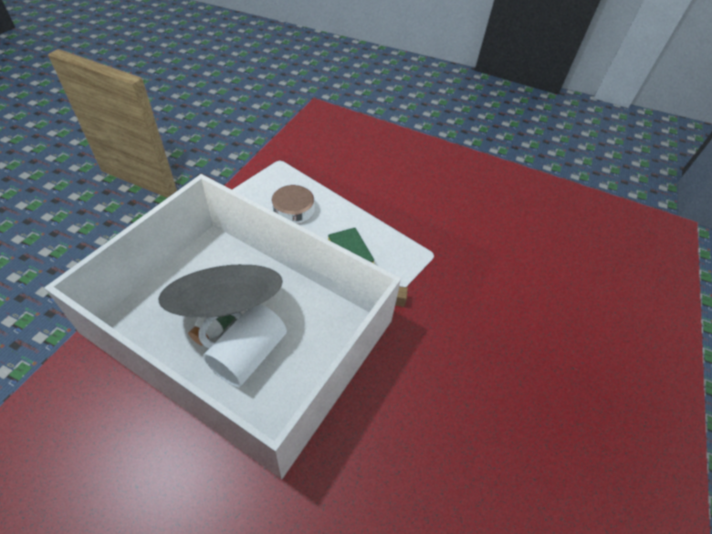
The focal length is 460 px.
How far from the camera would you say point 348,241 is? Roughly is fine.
0.85m
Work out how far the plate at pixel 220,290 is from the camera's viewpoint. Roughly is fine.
0.73m
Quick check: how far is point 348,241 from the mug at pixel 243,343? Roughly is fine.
0.29m
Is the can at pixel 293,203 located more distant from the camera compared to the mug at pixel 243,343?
Yes
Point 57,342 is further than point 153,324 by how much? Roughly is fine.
1.00m
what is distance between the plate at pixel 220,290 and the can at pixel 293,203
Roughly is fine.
0.25m
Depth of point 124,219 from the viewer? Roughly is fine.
2.16m
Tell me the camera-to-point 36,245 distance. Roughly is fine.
2.03m
